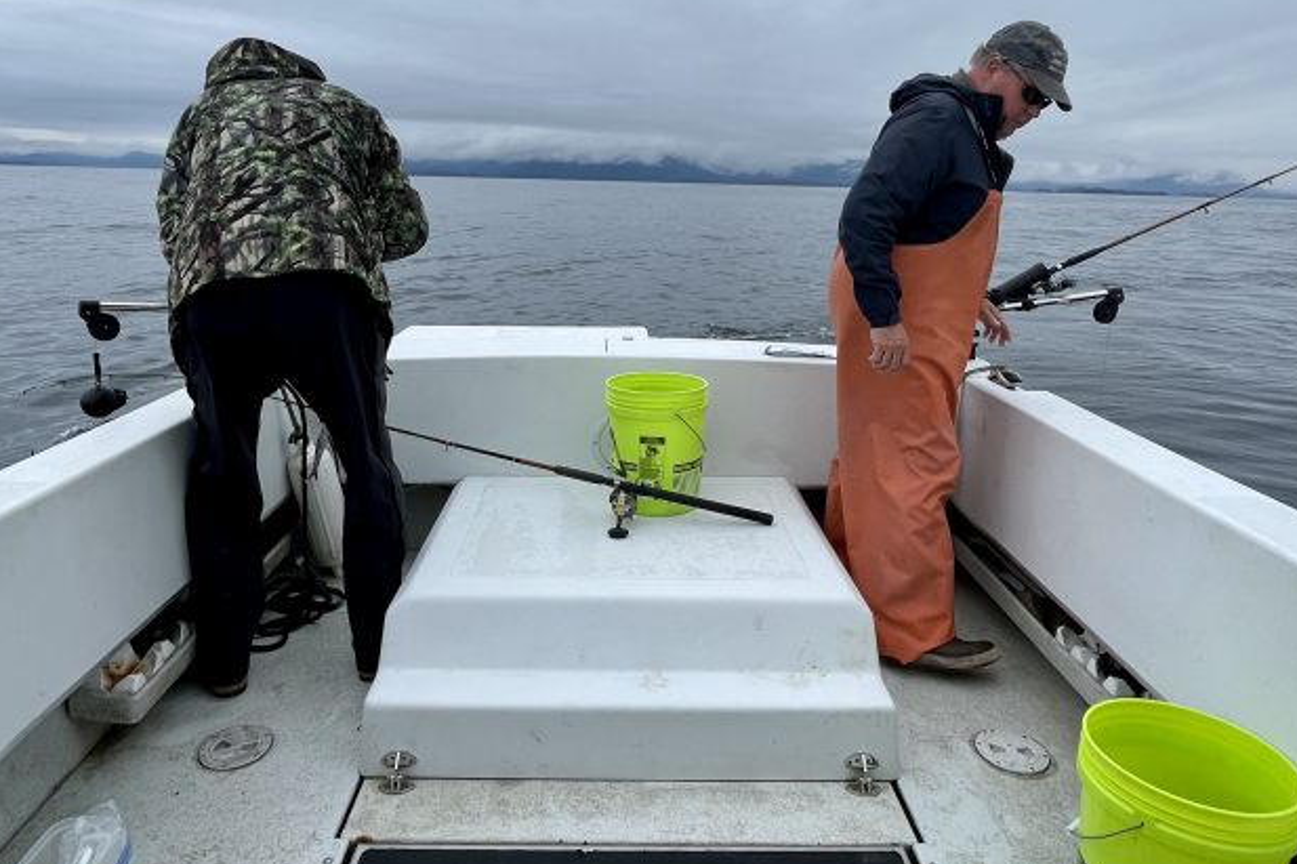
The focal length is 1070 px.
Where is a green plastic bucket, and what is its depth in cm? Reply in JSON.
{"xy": [1184, 806], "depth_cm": 124.1}
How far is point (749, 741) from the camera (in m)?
1.682
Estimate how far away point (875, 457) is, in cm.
198.6
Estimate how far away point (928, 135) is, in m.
1.839
